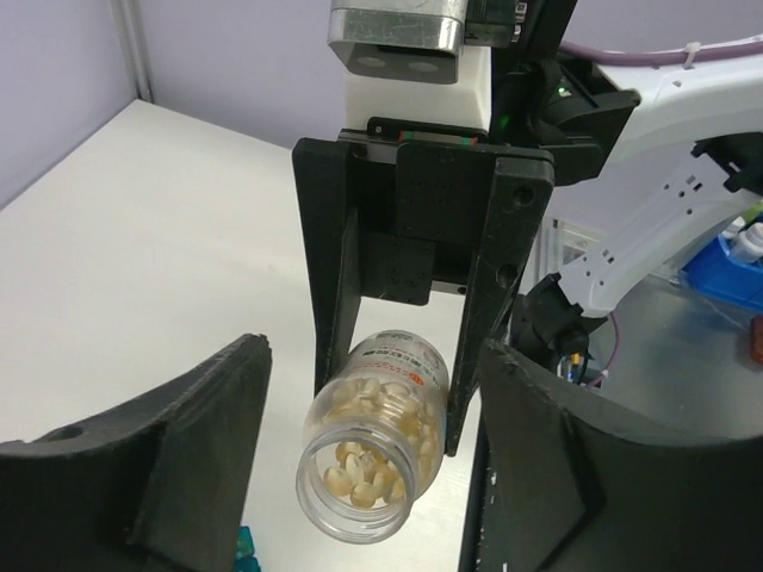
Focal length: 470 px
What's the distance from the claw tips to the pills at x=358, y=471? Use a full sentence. Measured from the fingertips, the pills at x=358, y=471 is 3.8 cm away.
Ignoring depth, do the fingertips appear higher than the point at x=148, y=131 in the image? No.
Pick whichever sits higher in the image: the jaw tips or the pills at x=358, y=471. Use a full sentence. The jaw tips are higher in the image.
